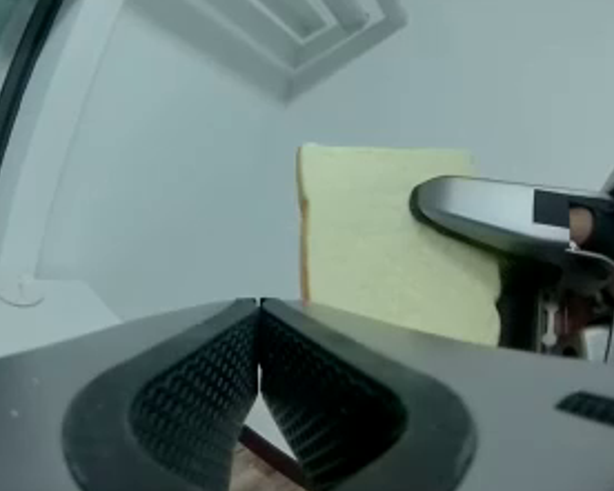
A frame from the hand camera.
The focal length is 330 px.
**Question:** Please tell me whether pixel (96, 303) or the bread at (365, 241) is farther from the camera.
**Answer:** Pixel (96, 303)

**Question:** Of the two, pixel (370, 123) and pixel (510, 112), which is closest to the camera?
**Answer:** Pixel (510, 112)

